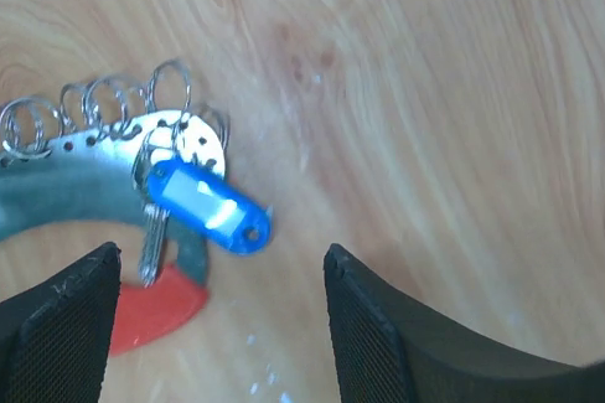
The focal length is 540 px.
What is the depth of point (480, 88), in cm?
18.0
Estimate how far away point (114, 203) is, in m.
0.208
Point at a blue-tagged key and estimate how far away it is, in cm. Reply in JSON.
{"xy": [215, 211], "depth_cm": 18.9}
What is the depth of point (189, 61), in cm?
20.3
